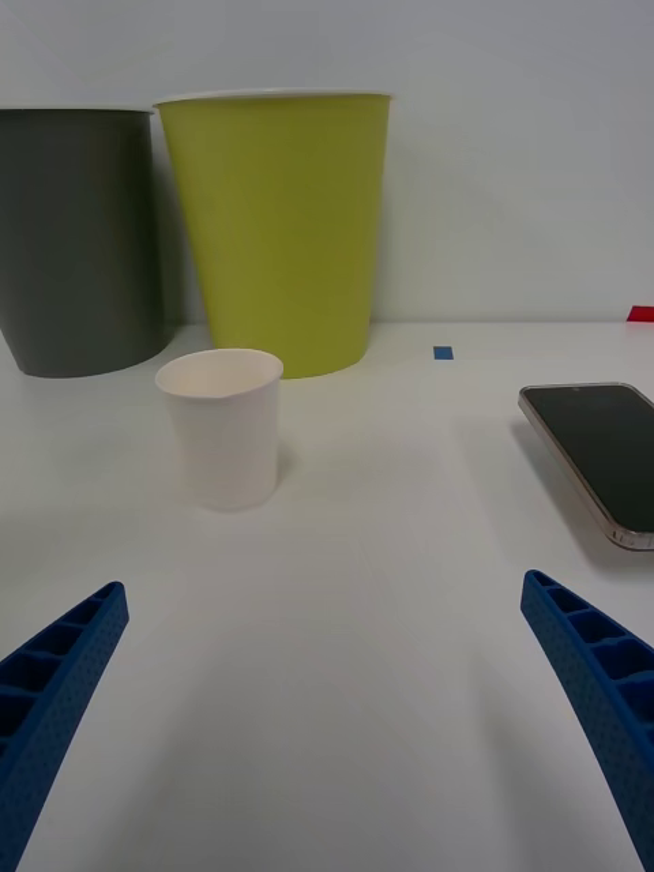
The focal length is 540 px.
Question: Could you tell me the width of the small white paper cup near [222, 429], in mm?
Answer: 60 millimetres

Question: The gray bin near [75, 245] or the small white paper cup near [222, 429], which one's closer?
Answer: The small white paper cup

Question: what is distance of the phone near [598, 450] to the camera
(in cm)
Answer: 30.1 centimetres

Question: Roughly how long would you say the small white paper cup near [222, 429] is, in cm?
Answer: 9.9 centimetres

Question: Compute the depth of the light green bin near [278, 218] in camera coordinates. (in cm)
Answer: 42.6 centimetres

